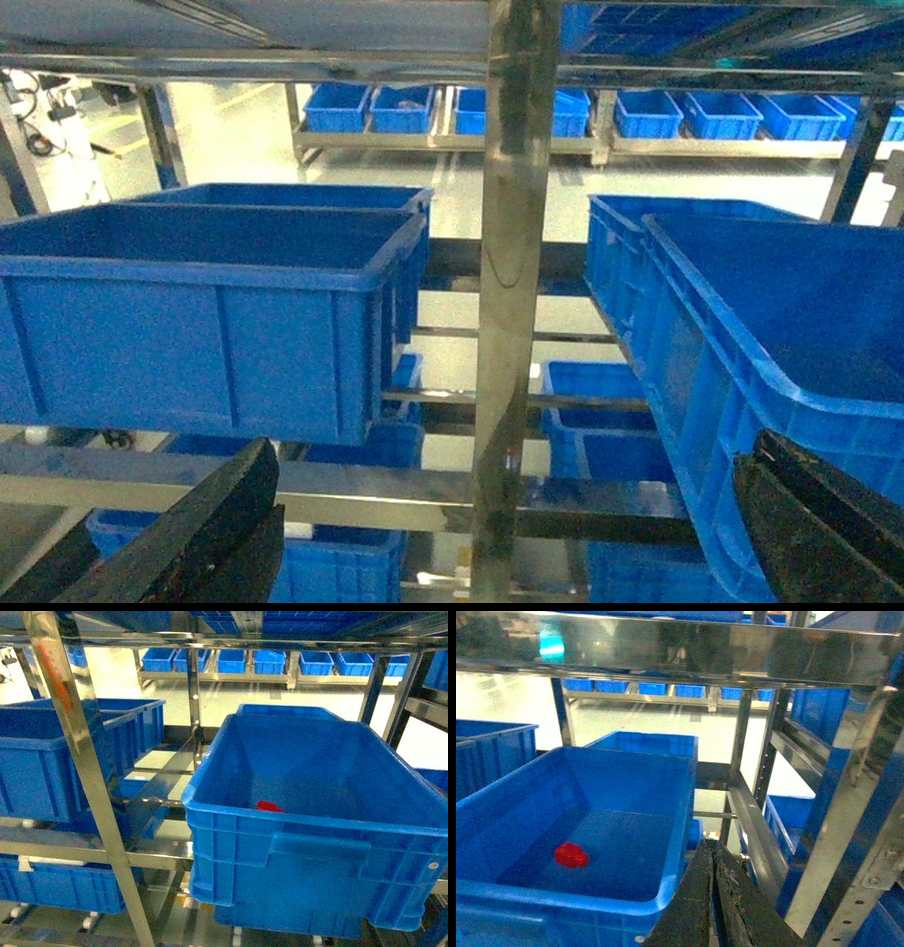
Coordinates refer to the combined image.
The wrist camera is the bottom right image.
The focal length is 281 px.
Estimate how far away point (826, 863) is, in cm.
34.2
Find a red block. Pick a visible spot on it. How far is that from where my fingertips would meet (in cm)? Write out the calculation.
Where the fingertips would meet: pixel (708, 849), depth ≈ 10.1 cm
Red block: pixel (572, 855), depth ≈ 52.0 cm
Forward = object depth - fingertip depth = 52.0 - 10.1 = 41.9 cm
Right of the fingertips ≈ -21.7 cm
Down from the fingertips ≈ 10.5 cm
Total distance = sqrt(forward^2 + right^2 + down^2) = sqrt(41.9^2 + (-21.7)^2 + 10.5^2) = 48.3 cm
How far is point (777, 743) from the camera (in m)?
0.899
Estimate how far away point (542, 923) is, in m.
0.258
